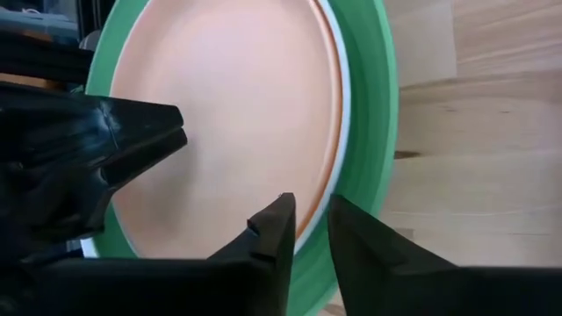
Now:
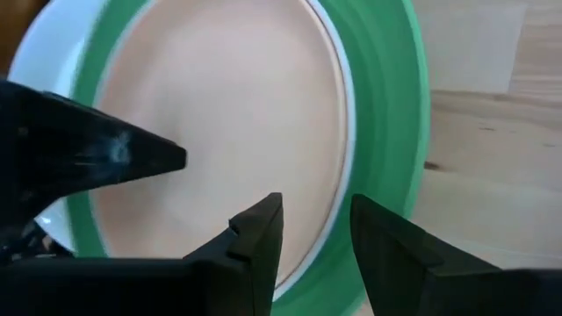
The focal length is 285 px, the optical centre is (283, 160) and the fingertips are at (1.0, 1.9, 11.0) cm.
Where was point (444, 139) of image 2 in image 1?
[416, 128]
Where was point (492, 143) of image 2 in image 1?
[456, 122]
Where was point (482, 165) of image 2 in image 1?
[453, 143]
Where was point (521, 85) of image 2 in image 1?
[467, 66]
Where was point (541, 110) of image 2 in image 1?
[490, 83]
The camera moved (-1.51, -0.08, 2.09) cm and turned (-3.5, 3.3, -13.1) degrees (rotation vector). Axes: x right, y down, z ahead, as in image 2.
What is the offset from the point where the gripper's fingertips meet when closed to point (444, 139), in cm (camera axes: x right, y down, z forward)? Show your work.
Match in image 1: (416, 128)
Lens distortion: small
Corrected for the turn = (416, 128) rotated by (3.5, -3.3, 13.1) degrees = (403, 140)
Disparity in x = 403 - 444 = -41 px
Pixels from centre = 403 - 283 = 120 px
Depth = (focal length * move right - pixels from centre * move ahead) / disparity = (285 * (-1.51) - 120 * 2.09) / (-41) = (-430.35 - 250.8) / (-41) = -681.15 / (-41) = 16.6 cm
Right of the camera = (x - centre x) * depth / focal length = (444 - 283) * 16.6 / 285 = 9.4 cm
Down from the camera = (y - centre y) * depth / focal length = (139 - 160) * 16.6 / 285 = -1.2 cm
Offset = (right, down, depth) - fingertips = (9.4, -1.2, 16.6) - (1.0, 1.9, 11.0) = (8.4, -3.1, 5.6) cm
Between the fingers? no
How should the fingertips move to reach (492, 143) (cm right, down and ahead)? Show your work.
Match in image 1: (456, 122)
Lens distortion: small
Corrected for the turn = (456, 122) rotated by (3.5, -3.3, 13.1) degrees = (441, 143)
Disparity in x = 441 - 492 = -51 px
Pixels from centre = 441 - 283 = 158 px
Depth = (focal length * move right - pixels from centre * move ahead) / disparity = (285 * (-1.51) - 158 * 2.09) / (-51) = (-430.35 - 330.22) / (-51) = -760.57 / (-51) = 14.9 cm
Right of the camera = (x - centre x) * depth / focal length = (492 - 283) * 14.9 / 285 = 10.9 cm
Down from the camera = (y - centre y) * depth / focal length = (143 - 160) * 14.9 / 285 = -0.9 cm
Offset = (right, down, depth) - fingertips = (10.9, -0.9, 14.9) - (1.0, 1.9, 11.0) = (9.9, -2.8, 3.9) cm
Between the fingers? no
